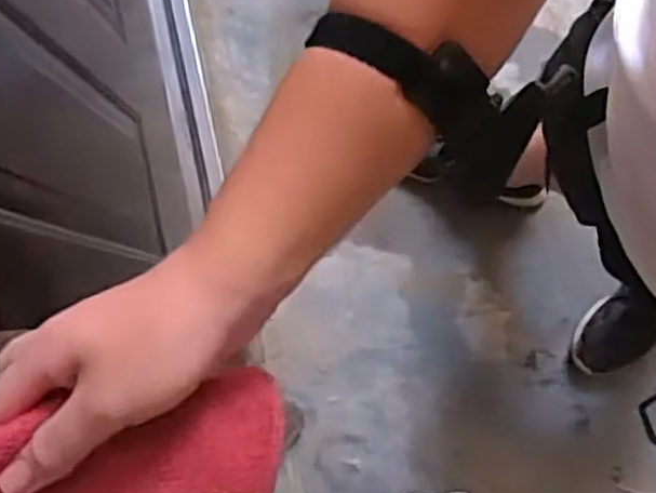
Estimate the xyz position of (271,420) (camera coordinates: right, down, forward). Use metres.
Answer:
(-0.028, 0.086, 0.413)

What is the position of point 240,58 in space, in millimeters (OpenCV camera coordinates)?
(-178, -384, 1598)

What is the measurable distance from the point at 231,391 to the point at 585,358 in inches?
47.37

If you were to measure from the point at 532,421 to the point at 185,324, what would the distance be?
128.5cm

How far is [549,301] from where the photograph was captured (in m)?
1.526

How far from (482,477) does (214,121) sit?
858 mm

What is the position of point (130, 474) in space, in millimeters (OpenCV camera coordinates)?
(-94, 107, 398)

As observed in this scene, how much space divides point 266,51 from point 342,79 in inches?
49.93

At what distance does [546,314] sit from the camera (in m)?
1.529

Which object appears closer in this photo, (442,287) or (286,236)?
(286,236)

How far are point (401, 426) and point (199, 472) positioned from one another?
3.868ft

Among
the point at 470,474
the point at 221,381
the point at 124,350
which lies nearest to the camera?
the point at 124,350

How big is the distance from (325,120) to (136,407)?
15.6cm

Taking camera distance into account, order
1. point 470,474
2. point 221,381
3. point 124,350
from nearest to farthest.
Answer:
point 124,350, point 221,381, point 470,474

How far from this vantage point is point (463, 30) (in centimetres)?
37.3

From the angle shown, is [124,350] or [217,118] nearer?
[124,350]

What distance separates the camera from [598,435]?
152.0 centimetres

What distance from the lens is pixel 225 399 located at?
1.371 feet

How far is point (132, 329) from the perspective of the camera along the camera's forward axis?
37.1 centimetres

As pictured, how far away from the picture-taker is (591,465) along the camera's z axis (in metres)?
1.517

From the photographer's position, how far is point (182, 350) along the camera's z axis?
367mm

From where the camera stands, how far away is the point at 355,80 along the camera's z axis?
0.379 metres

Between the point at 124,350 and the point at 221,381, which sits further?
the point at 221,381
